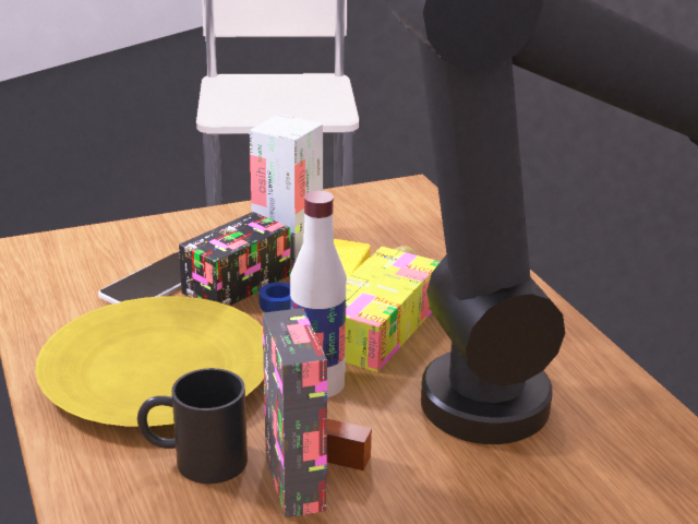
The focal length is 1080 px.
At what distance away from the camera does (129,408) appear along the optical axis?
3.797 feet

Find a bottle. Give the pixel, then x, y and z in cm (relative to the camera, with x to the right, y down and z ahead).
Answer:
[322,285], at (-2.8, 2.4, 112.4)

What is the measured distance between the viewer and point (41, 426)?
1.139 meters

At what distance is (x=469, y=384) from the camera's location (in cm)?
112.8

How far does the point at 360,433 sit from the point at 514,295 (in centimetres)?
20.6

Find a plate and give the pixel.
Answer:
(144,355)

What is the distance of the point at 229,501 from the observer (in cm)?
104.0

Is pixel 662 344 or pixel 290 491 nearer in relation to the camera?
pixel 290 491

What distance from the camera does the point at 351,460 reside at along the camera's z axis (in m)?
1.081

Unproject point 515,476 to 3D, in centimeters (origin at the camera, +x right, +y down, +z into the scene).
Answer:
(16.7, 21.5, 107.9)

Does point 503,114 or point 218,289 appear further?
point 218,289

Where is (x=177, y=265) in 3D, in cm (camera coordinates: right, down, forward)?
(-22.8, 0.5, 143.5)

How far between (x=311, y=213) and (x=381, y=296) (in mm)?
203

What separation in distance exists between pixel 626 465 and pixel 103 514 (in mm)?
522

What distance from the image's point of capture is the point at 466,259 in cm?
105.1

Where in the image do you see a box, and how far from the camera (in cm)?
[286,171], 139.7 cm

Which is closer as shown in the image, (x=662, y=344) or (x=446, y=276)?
(x=446, y=276)

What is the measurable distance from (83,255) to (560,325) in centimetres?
69.8

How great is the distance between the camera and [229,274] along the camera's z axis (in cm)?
134.0

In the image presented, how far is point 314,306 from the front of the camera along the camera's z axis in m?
1.134
